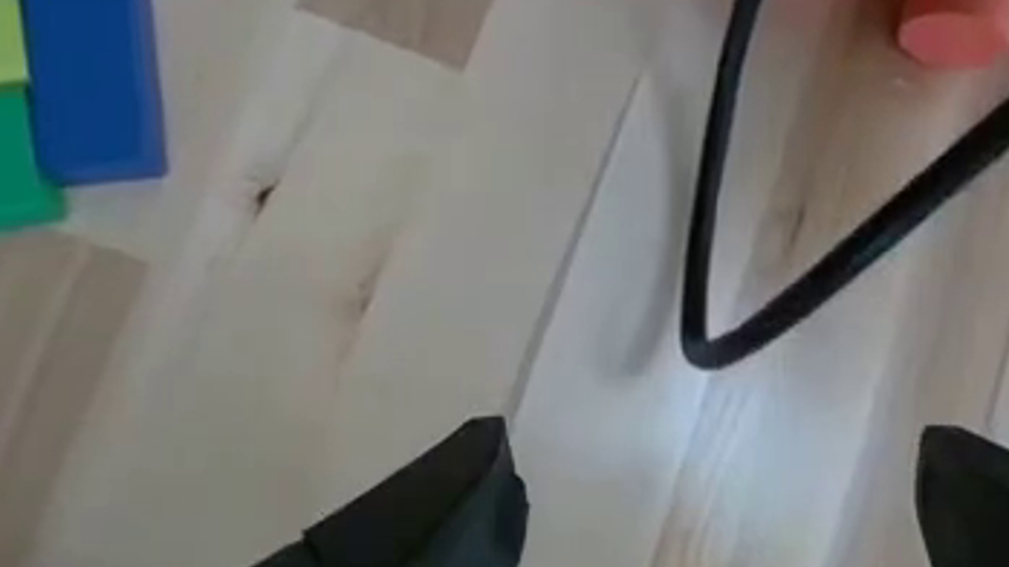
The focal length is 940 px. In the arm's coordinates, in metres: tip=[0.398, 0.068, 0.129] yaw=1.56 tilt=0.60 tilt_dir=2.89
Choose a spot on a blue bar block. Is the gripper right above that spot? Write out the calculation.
Blue bar block: pixel (99, 140)
Spot straight below the gripper: (596, 490)
Error right in the picture ≈ -0.119 m
Error up in the picture ≈ 0.076 m
Picture right, in the arm's axes = (cos(yaw), sin(yaw)) = (cos(1.56), sin(1.56)) = (0.011, 1.000)
Picture up, in the arm's axes = (-sin(yaw), cos(yaw)) = (-1.000, 0.011)
Move = error right × picture right + error up × picture up = -0.119 × (0.011, 1.000) + 0.076 × (-1.000, 0.011) = (-0.077, -0.118) m
New position = tip + move = (0.398, 0.068) + (-0.077, -0.118) = (0.321, -0.050) m
Distance to move = √((-0.077)² + (-0.118)²) = 0.141 m
Lined up (within 0.02 m)? 0.141 ≥ 0.02, so no
